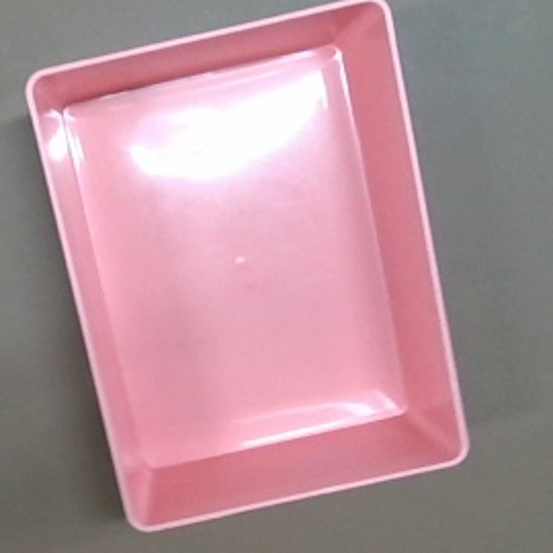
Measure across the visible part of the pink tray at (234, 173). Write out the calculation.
Real size ≈ 32.9 cm
Opposite edges: (204, 35), (306, 494)
Size in the image = √((306 - 204)² + (494 - 35)²) = 470 px
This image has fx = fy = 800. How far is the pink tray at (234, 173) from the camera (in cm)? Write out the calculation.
Depth = focal length · real size / size in the image = 800 · 32.9 / 470 = 56.0 cm
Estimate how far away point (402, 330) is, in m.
0.62
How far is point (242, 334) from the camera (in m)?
0.64
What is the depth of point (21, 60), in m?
0.61
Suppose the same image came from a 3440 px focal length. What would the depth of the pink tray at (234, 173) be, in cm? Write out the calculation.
Depth = focal length · real size / size in the image = 3440 · 32.9 / 470 = 240.8 cm
